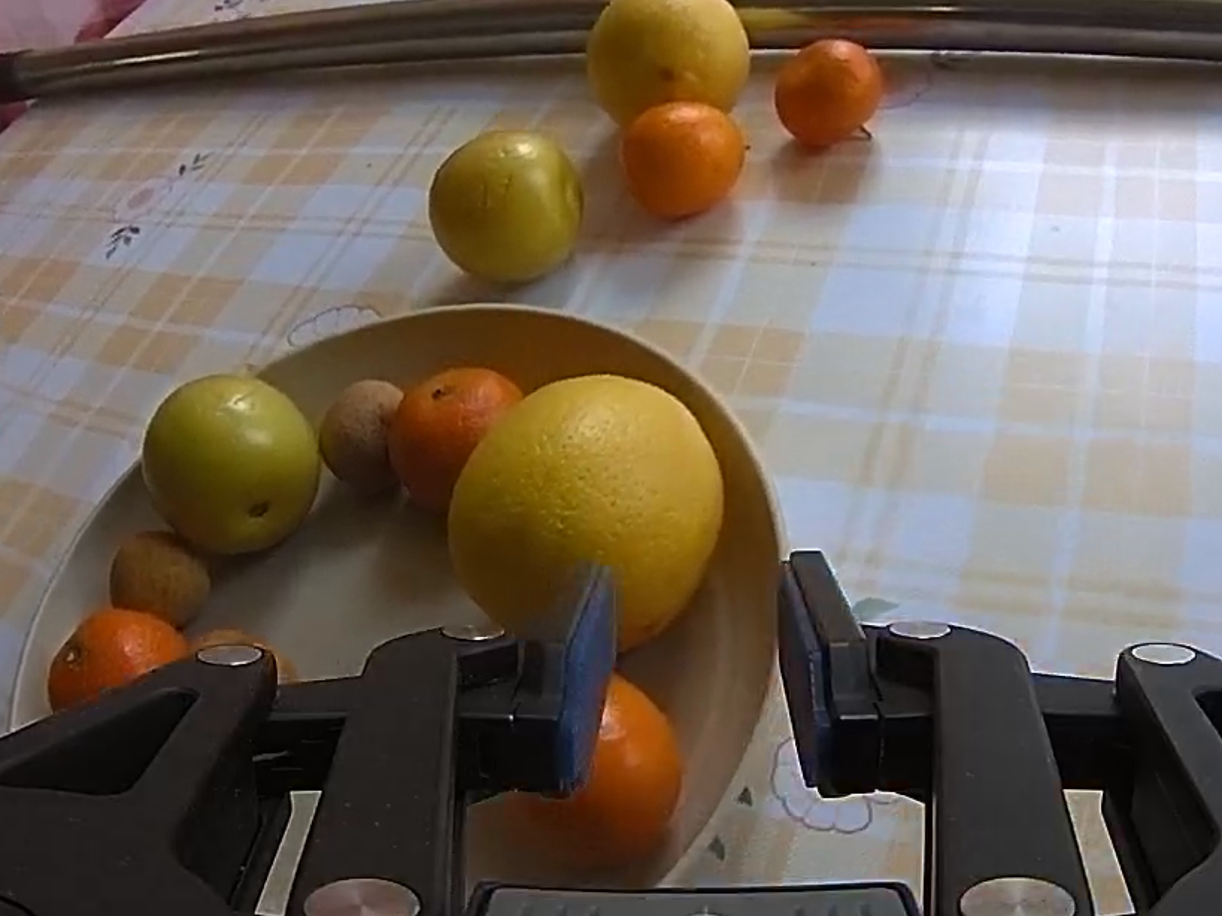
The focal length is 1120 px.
**If columns are counted from the image's left edge, is the small orange fruit at (830, 87)'s column number minus the large yellow fruit at (597, 472)'s positive or negative?
A) positive B) negative**
A

**If you stood beside the camera facing the same way as the lens, which side is the small orange fruit at (830, 87) on, left or right?
A) left B) right**
B

**Which of the large yellow fruit at (597, 472) or the small orange fruit at (830, 87) would a ball rolled straight from the camera at constant speed hit first, if aimed at each in turn?
A) the large yellow fruit B) the small orange fruit**
A

